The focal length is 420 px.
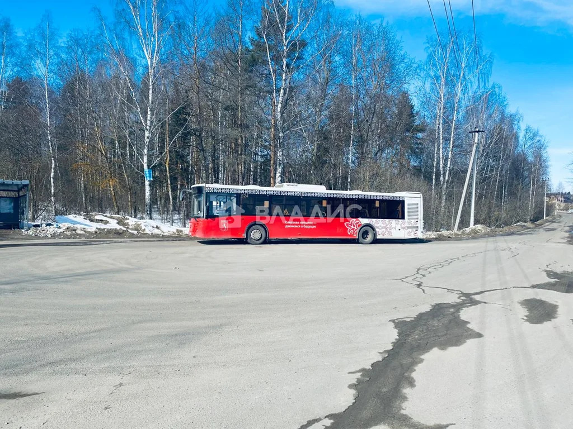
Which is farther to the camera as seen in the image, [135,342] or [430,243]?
[430,243]

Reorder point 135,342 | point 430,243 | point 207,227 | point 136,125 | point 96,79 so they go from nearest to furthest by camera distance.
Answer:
point 135,342, point 207,227, point 430,243, point 136,125, point 96,79

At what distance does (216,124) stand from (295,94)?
7.76 meters

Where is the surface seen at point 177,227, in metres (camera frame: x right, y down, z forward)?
(-6.55, 0.76, 24.98)

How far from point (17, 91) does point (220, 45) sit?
17.1 m

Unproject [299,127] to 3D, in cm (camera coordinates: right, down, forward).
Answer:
(80, -556, 2639)

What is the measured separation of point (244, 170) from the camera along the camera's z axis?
1297 inches

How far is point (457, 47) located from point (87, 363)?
1646 inches

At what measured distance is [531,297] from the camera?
890 centimetres

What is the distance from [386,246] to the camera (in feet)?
66.7

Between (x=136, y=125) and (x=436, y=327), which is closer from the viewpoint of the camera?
(x=436, y=327)

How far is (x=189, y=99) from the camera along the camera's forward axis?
29.7 m

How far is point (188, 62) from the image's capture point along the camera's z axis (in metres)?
29.2

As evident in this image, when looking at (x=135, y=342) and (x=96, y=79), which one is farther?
(x=96, y=79)

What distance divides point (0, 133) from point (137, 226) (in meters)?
14.3

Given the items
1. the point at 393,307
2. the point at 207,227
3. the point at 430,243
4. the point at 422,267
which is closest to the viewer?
the point at 393,307

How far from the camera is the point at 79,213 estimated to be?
1032 inches

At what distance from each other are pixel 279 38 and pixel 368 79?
37.8 ft

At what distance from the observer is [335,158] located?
3266 centimetres

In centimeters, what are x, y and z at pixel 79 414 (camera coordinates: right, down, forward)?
(-179, 173, 359)

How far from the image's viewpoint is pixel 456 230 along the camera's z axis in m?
30.2

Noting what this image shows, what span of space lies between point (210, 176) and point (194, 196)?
12674mm

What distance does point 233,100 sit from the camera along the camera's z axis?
91.1ft
